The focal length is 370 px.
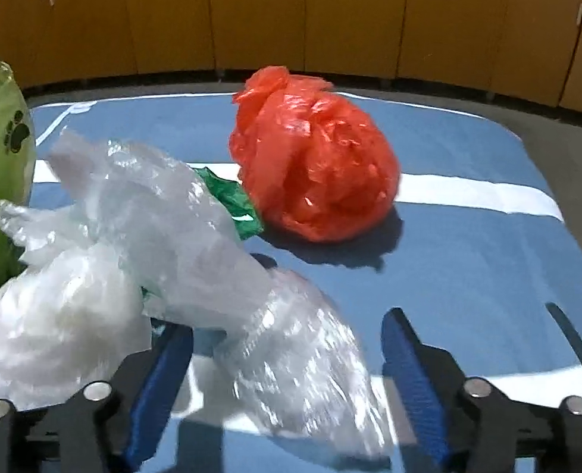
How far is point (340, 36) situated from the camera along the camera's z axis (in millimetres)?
1254

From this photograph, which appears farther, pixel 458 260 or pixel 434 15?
pixel 434 15

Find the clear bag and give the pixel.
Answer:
[289,361]

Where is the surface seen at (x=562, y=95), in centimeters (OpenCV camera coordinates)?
(122.9, -62.4, 123.4)

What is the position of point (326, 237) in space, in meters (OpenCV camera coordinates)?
(0.016, 0.001, 0.164)

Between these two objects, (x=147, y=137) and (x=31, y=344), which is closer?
(x=31, y=344)

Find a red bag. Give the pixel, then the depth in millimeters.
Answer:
(313,152), 143 millimeters

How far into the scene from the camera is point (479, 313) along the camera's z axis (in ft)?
0.498

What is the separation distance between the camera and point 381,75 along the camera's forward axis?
1.356 metres

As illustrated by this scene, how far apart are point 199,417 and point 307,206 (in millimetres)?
97

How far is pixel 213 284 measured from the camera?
0.326ft

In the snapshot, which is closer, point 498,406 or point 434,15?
point 498,406

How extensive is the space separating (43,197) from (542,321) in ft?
1.025

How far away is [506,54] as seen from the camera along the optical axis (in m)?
1.172

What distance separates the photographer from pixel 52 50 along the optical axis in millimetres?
1331

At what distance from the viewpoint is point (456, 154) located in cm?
23.8

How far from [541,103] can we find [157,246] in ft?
5.851

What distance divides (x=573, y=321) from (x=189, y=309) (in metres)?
0.177

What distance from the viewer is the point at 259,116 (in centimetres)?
15.9
